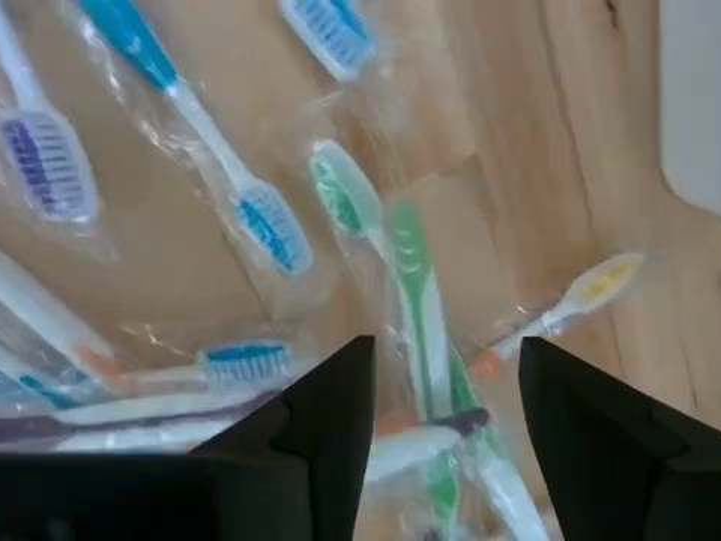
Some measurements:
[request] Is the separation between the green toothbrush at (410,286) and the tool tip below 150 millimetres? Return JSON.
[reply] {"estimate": true}
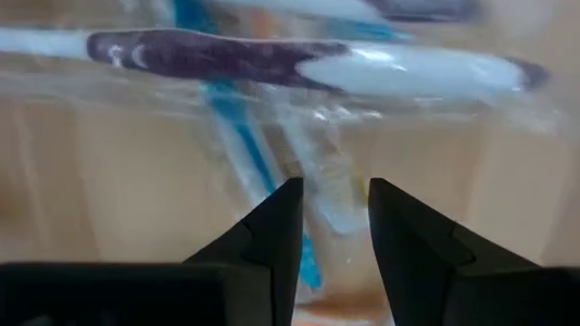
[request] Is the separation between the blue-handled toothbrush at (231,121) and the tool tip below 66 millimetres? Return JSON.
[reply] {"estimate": true}
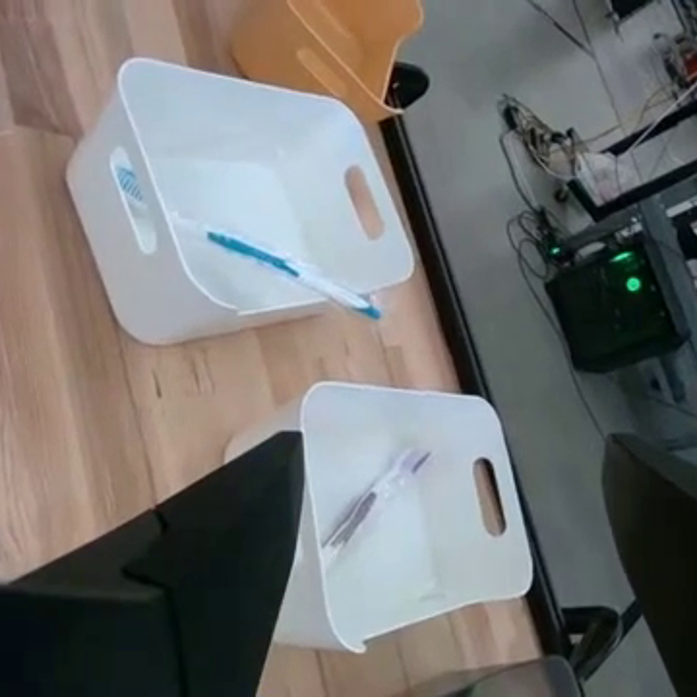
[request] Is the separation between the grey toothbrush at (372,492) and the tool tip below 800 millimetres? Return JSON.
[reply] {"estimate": true}
